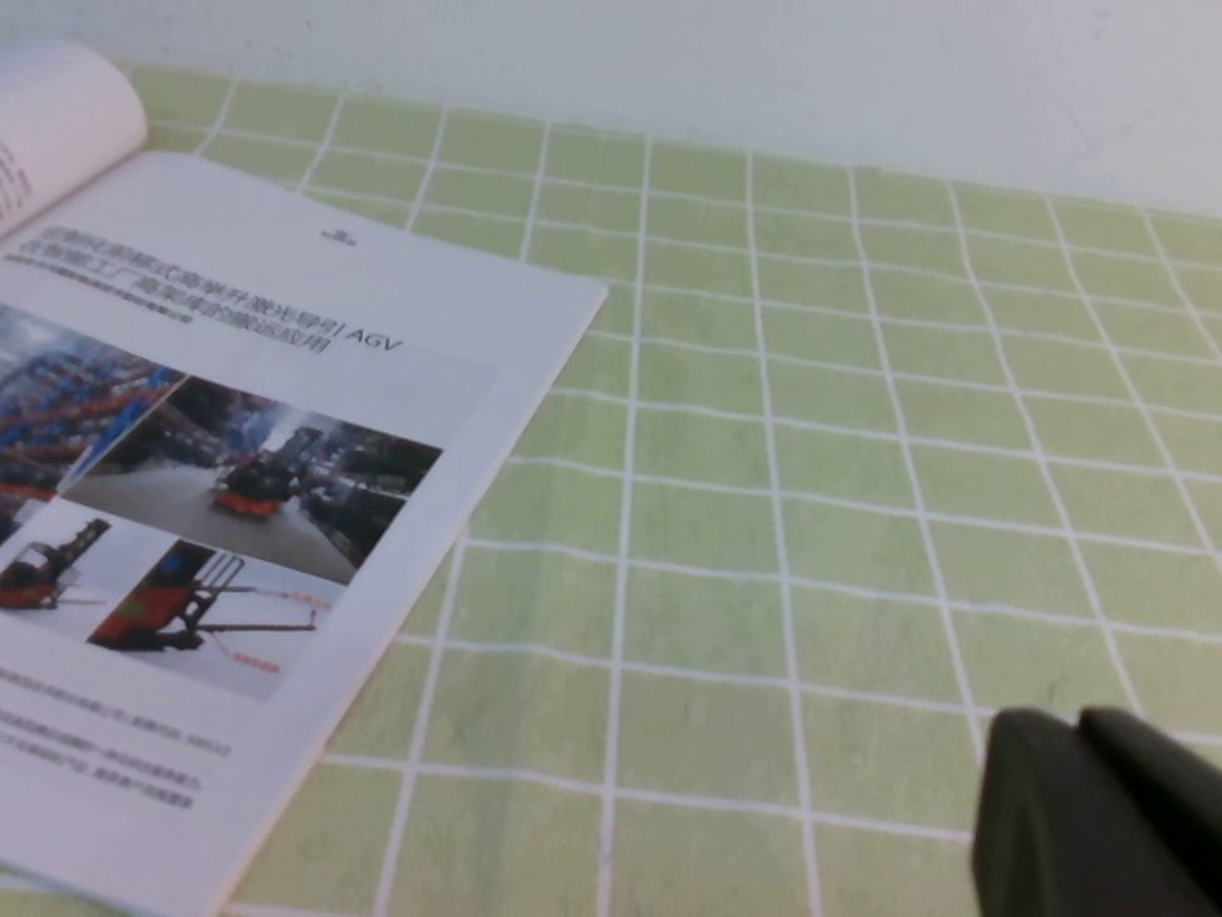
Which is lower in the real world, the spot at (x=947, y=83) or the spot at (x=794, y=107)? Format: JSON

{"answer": "spot at (x=794, y=107)"}

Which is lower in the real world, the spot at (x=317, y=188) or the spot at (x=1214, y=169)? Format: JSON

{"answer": "spot at (x=317, y=188)"}

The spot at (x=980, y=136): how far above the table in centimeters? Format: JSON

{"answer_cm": 2.6}

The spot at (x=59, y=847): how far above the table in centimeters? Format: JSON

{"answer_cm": 0.0}

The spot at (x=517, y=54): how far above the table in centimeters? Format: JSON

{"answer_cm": 2.9}

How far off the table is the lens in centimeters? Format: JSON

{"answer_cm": 24.1}

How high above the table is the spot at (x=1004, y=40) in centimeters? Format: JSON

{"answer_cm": 7.2}

